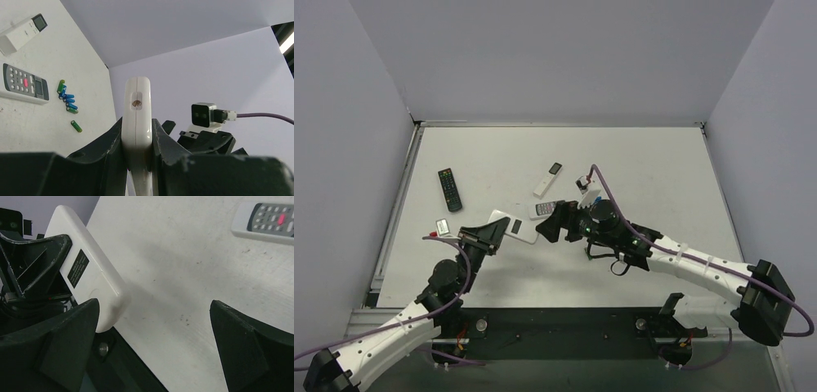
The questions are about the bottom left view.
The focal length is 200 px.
| the remote control at x=91, y=255 offset from gripper (L/R) | left: 0.055 metres |
| gripper advance to level with the remote control at x=91, y=255 | 0.045 metres |
